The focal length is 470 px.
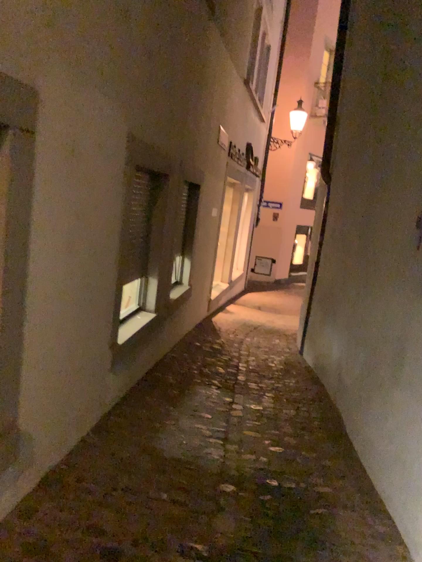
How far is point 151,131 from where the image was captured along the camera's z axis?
3.18m

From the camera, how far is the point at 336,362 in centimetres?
390

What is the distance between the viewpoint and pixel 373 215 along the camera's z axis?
336cm

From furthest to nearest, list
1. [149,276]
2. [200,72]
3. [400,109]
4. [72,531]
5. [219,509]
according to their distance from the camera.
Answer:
[200,72], [149,276], [400,109], [219,509], [72,531]

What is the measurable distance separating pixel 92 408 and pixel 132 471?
0.58 m

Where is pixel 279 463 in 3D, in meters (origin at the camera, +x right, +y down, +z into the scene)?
(0.40, 1.09, 2.70)

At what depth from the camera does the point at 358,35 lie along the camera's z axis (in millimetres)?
4176

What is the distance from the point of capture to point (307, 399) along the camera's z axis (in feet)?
12.6

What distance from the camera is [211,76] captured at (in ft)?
16.0

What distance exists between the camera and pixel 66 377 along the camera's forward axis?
7.70 feet

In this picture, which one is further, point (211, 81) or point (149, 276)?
point (211, 81)

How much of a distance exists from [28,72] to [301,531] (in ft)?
7.25

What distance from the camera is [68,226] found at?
211 centimetres

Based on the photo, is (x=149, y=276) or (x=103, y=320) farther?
(x=149, y=276)

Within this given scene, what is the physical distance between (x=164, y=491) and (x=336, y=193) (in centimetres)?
323

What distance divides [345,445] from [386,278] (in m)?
1.11

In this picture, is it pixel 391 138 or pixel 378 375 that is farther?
pixel 391 138

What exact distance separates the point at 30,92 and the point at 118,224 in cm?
125

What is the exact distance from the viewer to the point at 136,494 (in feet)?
7.27

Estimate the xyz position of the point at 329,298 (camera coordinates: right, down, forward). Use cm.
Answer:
(117, 23, 456)

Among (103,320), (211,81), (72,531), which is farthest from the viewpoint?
(211,81)

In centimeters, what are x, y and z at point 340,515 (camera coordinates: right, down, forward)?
(63, 116, 225)

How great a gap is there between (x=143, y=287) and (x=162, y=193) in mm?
798
